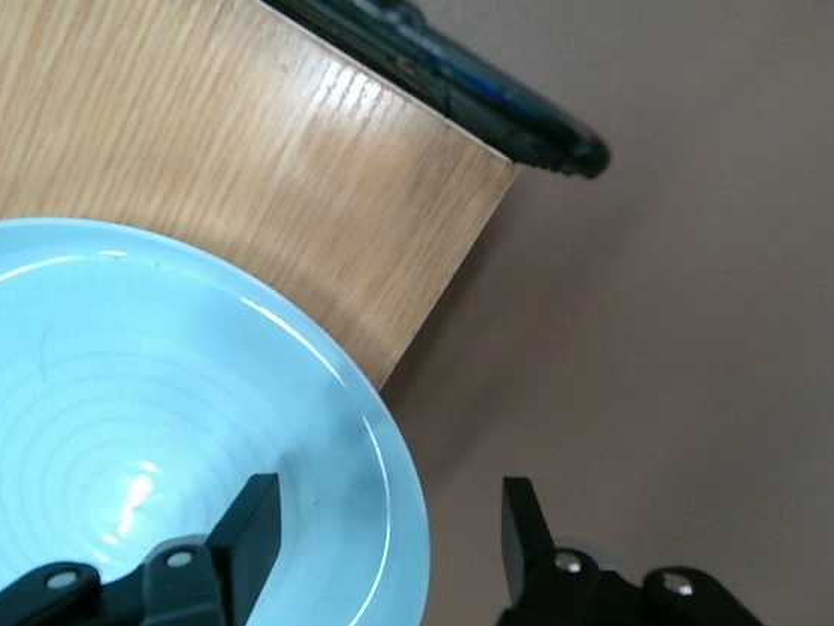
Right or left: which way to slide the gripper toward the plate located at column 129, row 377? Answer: Left, no doubt.
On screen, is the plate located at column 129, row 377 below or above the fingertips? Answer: The plate located at column 129, row 377 appears above the fingertips in the picture.
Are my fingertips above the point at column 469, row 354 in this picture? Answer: No.
